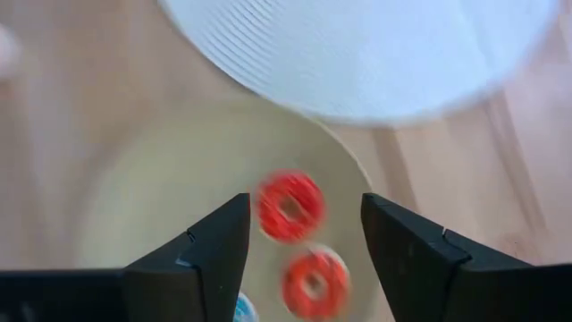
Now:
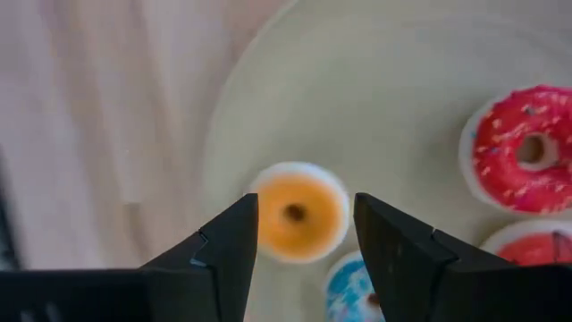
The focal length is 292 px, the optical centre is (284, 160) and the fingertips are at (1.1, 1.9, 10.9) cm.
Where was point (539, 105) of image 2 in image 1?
[285, 183]
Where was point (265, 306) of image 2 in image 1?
out of view
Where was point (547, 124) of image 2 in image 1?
[291, 193]
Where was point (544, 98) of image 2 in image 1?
[287, 179]
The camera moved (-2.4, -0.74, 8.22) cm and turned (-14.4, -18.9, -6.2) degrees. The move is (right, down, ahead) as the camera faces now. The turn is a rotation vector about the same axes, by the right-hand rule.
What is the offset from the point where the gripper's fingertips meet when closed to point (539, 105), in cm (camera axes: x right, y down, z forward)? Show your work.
Match in image 1: (285, 183)
Lens distortion: small
Corrected for the turn = (285, 183) rotated by (14.4, 18.9, 6.2) degrees = (388, 113)
Shift in x = 388 - 539 = -151 px
Pixels from centre = 388 - 284 = 104 px
Depth = (focal length * move right - pixels from centre * move ahead) / shift = (292 * (-2.4) - 104 * 8.22) / (-151) = (-700.8 - 854.88) / (-151) = -1555.68 / (-151) = 10.3 cm
Right of the camera = (x - centre x) * depth / focal length = (539 - 284) * 10.3 / 292 = 9.0 cm
Down from the camera = (y - centre y) * depth / focal length = (105 - 160) * 10.3 / 292 = -1.9 cm
From the fingertips = (right, down, depth) - fingertips = (9.0, -1.9, 10.3) - (1.1, 1.9, 10.9) = (7.9, -3.8, -0.6) cm
Between the fingers? no
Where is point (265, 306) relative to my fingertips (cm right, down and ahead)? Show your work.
Match in image 1: out of view, so can't triangulate
Depth: about 14.6 cm
Right of the camera = (x - centre x) * depth / focal length = (265 - 284) * 14.6 / 292 = -0.9 cm
Down from the camera = (y - centre y) * depth / focal length = (306 - 160) * 14.6 / 292 = 7.3 cm
From the fingertips = (right, down, depth) - fingertips = (-0.9, 7.3, 14.6) - (1.1, 1.9, 10.9) = (-2.0, 5.4, 3.7) cm
Between the fingers? no
